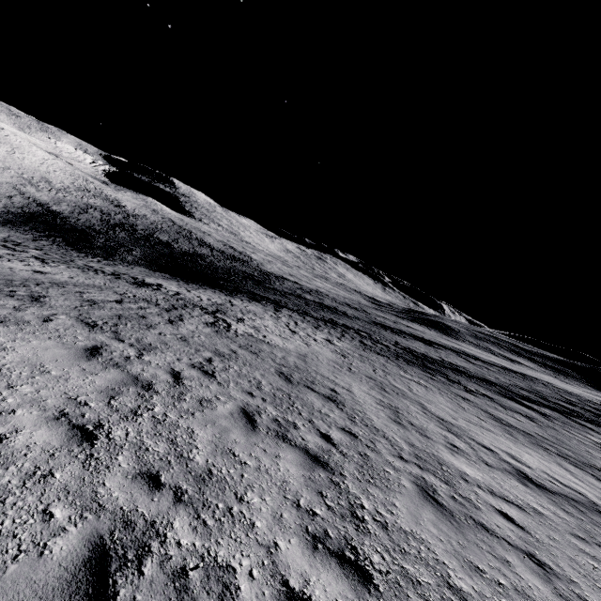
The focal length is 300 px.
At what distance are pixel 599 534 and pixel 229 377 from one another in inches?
397

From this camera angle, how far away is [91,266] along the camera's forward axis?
29.1 m

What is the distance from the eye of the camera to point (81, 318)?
9500 millimetres

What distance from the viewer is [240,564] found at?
327 cm

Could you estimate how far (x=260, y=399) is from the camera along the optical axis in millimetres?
7941

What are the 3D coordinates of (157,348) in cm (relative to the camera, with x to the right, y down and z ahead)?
(-435, 147, 912)

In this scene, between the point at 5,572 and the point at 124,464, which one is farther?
the point at 124,464

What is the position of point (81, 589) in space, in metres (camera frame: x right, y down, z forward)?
(-1.86, 2.45, 2.55)

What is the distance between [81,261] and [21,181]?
199ft

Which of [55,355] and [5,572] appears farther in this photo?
[55,355]

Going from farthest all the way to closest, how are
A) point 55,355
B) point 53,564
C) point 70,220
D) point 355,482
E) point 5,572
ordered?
point 70,220 → point 55,355 → point 355,482 → point 53,564 → point 5,572

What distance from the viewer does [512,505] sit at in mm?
7098

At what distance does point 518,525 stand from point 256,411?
19.8ft

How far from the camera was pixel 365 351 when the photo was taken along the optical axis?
24.3m

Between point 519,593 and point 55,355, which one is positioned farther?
point 55,355

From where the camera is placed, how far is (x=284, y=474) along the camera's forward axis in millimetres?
5109

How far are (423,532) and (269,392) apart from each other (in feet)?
16.0

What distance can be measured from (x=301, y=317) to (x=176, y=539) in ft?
99.4

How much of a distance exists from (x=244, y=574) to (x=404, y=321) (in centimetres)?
7757

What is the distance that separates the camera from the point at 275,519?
160 inches

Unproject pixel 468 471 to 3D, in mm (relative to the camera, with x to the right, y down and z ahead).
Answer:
(4528, 4629, 8117)

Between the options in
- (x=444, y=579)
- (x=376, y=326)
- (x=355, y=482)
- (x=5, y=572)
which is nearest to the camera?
(x=5, y=572)

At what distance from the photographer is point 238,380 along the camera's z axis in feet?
28.7
